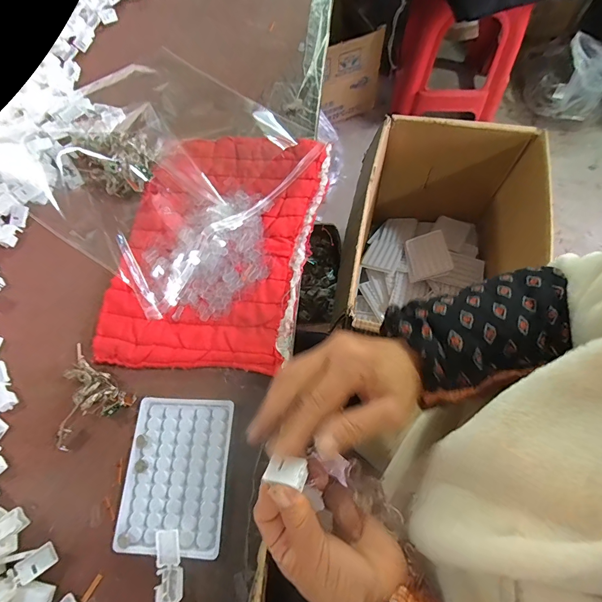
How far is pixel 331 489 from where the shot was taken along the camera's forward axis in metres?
0.257

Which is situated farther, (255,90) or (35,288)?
(255,90)

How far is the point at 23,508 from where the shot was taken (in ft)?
1.081

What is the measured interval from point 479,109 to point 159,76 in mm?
1188

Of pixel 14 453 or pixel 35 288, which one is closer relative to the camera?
pixel 14 453

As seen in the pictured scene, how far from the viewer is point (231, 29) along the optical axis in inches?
21.84

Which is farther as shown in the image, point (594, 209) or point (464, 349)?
point (594, 209)

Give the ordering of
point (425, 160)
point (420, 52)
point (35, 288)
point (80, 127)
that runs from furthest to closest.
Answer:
point (420, 52) → point (425, 160) → point (80, 127) → point (35, 288)

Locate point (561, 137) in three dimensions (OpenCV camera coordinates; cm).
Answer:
(97.3, -60.8, 130.5)

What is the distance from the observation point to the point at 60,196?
42.0 cm

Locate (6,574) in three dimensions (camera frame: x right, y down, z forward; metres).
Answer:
(-0.249, 0.231, 0.295)

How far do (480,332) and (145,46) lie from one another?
2.102ft

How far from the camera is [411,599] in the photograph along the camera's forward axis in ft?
0.707

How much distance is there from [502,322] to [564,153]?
4.445 ft

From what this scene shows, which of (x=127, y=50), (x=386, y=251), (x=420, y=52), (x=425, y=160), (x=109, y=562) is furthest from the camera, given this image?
(x=420, y=52)

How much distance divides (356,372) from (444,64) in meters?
1.694

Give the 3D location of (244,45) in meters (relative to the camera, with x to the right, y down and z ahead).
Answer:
(-0.087, -0.397, 0.543)

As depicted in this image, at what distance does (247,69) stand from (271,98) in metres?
0.077

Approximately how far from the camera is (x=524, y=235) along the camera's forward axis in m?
0.849

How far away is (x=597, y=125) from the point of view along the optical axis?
1.304 metres

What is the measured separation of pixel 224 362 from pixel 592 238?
137.6 centimetres

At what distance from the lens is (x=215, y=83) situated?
517 mm

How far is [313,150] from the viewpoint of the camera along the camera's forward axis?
1.446 feet
